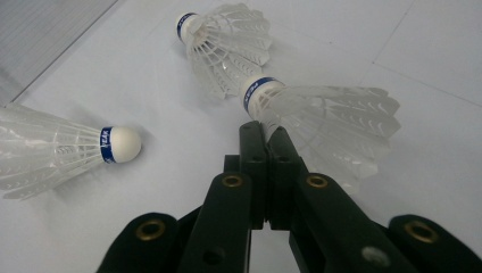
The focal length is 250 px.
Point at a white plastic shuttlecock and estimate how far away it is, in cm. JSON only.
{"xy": [225, 38], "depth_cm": 18.9}
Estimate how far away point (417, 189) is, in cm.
14.3
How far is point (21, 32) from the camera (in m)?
0.259
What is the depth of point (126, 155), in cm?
16.9
